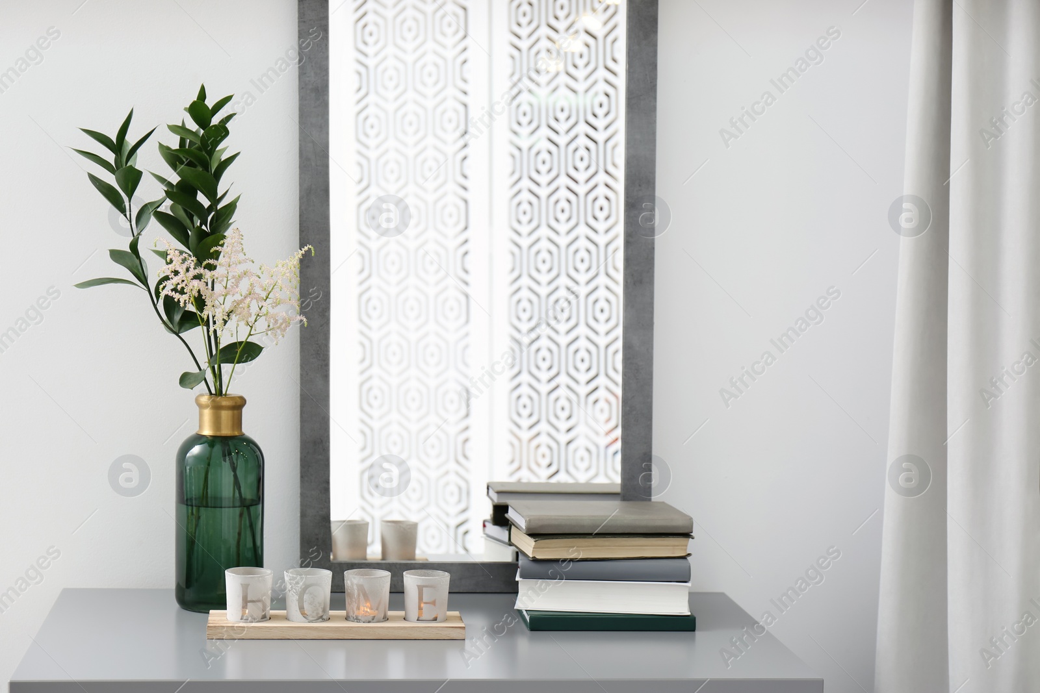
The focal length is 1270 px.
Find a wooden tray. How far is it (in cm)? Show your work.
Position in the image: (333, 628)
Endpoints: (206, 628), (464, 628)
Size in the image = 464 − 206 = 258 px
Physical size ≈ 29.7 cm
Distance = focal length × physical size ÷ size in the image = 1270 × 29.7 ÷ 258 = 146.2 cm
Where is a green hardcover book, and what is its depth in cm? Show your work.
Position in the image: (602, 621)
Endpoints: (521, 619), (696, 623)
Size in the image = √((696 − 521)² + (623 − 619)²) = 175 px
Physical size ≈ 20.7 cm
Distance = focal length × physical size ÷ size in the image = 1270 × 20.7 ÷ 175 = 150.2 cm
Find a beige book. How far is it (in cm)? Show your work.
Position in the image: (599, 545)
Endpoints: (509, 540), (686, 545)
Size in the image = √((686 − 509)² + (545 − 540)²) = 177 px
Physical size ≈ 21.2 cm
Distance = focal length × physical size ÷ size in the image = 1270 × 21.2 ÷ 177 = 152.1 cm
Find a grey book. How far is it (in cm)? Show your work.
Position in the image: (599, 517)
Endpoints: (506, 516), (693, 519)
Size in the image = √((693 − 506)² + (519 − 516)²) = 187 px
Physical size ≈ 22.6 cm
Distance = focal length × physical size ÷ size in the image = 1270 × 22.6 ÷ 187 = 153.5 cm
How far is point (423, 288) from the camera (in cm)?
169.9
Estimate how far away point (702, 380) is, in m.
1.77
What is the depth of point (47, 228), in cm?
168.3
